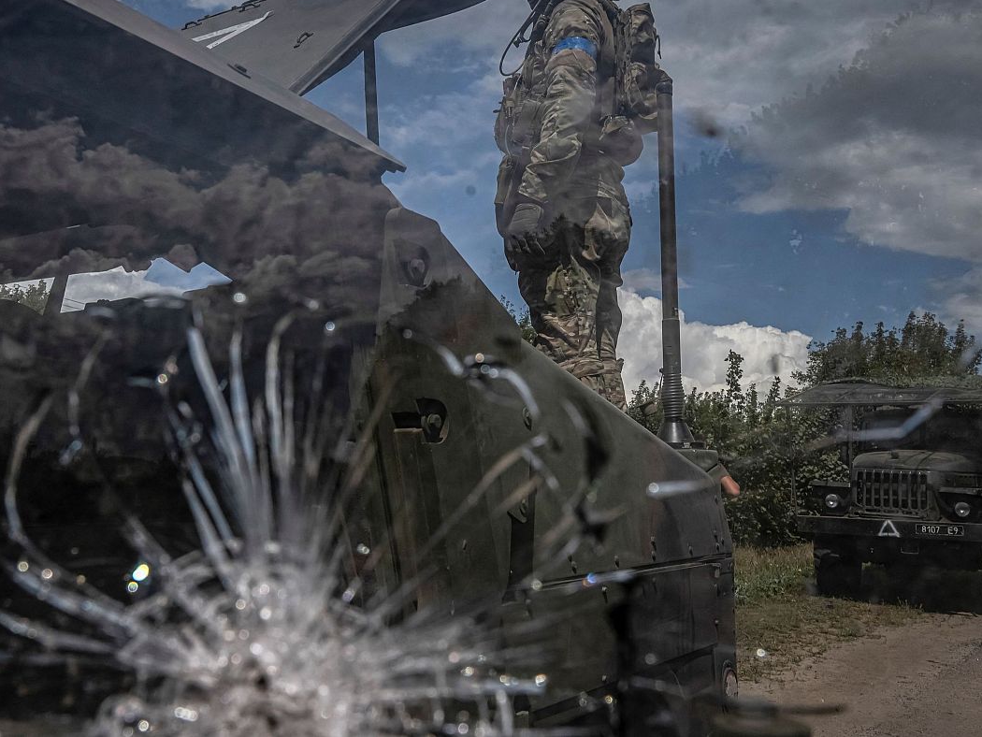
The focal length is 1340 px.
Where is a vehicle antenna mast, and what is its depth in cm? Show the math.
Location: (669, 279)
Edges: (666, 79), (678, 447)
Size in the image = sqrt((678 - 666)**2 + (447 - 79)**2) = 368 px
Real size ~ 101.6 cm
Depth = focal length * real size / size in the image = 1340 * 101.6 / 368 = 370.0 cm
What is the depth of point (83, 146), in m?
2.718
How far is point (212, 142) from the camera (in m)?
2.840
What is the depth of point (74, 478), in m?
2.806
